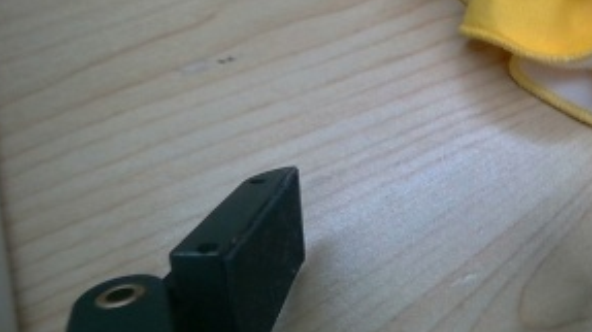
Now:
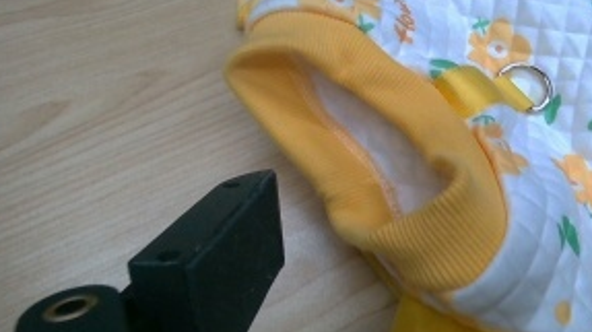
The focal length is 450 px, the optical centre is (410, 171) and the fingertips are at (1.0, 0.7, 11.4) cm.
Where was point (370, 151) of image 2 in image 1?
out of view
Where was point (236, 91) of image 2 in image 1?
out of view
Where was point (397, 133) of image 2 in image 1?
out of view
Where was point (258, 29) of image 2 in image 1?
out of view
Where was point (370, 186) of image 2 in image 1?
out of view
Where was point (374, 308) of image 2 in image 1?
[449, 13]
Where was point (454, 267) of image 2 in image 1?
out of view
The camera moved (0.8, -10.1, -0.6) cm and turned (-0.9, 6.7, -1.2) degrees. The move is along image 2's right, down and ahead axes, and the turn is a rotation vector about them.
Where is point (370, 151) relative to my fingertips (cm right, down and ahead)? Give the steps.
Same point in image 1: out of view, so can't triangulate
Depth by eye ~ 14.2 cm
Right of the camera = (x - centre x) * depth / focal length = (370 - 410) * 14.2 / 450 = -1.3 cm
Down from the camera = (y - centre y) * depth / focal length = (151 - 171) * 14.2 / 450 = -0.6 cm
Offset = (right, down, depth) - fingertips = (-1.3, -0.6, 14.2) - (1.0, 0.7, 11.4) = (-2.3, -1.3, 2.8) cm
Between the fingers? no
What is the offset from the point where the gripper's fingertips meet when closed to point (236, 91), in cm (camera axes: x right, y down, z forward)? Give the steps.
Same point in image 1: out of view, so can't triangulate
Depth by eye ~ 14.9 cm
Right of the camera = (x - centre x) * depth / focal length = (236 - 410) * 14.9 / 450 = -5.8 cm
Down from the camera = (y - centre y) * depth / focal length = (91 - 171) * 14.9 / 450 = -2.6 cm
Offset = (right, down, depth) - fingertips = (-5.8, -2.6, 14.9) - (1.0, 0.7, 11.4) = (-6.8, -3.3, 3.5) cm
Between the fingers? no
